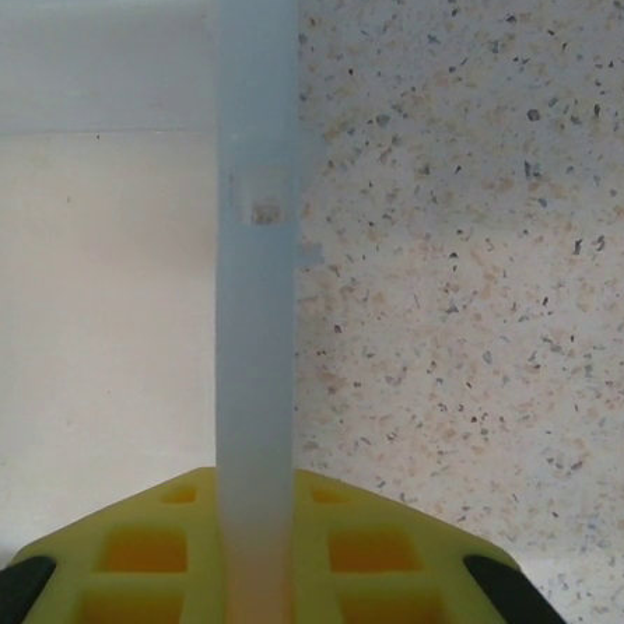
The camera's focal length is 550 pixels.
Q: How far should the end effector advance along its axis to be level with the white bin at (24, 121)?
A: 7.8 centimetres.
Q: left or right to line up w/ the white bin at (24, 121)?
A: Left.
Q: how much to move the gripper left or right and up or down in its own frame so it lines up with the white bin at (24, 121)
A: 6.0 centimetres left / 5.0 centimetres up.
